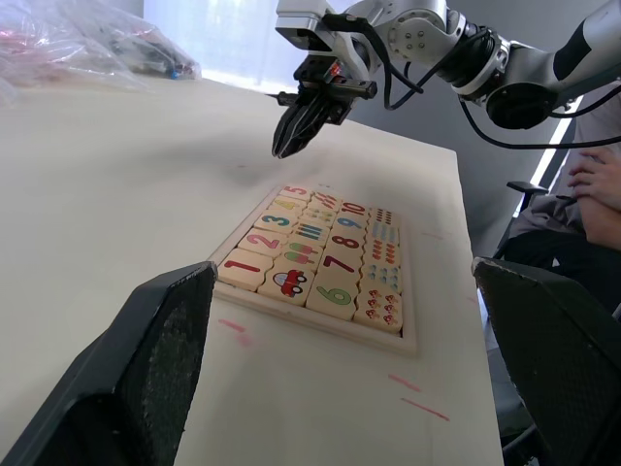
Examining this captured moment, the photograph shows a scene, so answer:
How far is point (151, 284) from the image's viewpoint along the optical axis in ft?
0.247

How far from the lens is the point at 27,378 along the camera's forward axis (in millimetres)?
140

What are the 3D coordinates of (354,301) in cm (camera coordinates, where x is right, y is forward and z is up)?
(2.7, 23.4, -4.3)

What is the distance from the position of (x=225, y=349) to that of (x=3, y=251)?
0.426 feet

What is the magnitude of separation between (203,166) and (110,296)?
212 millimetres

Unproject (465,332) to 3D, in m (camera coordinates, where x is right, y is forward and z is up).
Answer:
(0.097, 0.239, -0.063)

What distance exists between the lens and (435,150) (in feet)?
2.501

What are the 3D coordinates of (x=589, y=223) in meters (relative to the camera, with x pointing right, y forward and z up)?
(0.637, 0.863, 0.018)

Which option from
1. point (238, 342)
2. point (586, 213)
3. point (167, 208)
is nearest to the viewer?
point (238, 342)

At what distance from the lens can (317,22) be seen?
32.7 cm

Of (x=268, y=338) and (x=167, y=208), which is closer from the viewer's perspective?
(x=268, y=338)

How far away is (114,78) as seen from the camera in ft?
1.959

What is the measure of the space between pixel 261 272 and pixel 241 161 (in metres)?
0.216

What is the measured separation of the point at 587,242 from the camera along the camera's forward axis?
0.895 metres

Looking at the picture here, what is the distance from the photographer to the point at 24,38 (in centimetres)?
47.9

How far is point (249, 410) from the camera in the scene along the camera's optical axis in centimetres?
15.4

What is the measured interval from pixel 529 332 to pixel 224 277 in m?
0.173

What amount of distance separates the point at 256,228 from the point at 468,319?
0.529ft

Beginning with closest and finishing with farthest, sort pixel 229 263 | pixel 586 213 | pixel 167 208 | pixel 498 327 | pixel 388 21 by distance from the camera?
pixel 498 327, pixel 229 263, pixel 167 208, pixel 388 21, pixel 586 213

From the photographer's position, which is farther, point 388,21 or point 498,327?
point 388,21

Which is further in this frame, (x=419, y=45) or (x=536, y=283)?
(x=419, y=45)

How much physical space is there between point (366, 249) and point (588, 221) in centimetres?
82.1

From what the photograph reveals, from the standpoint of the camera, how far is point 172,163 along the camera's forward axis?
0.365m
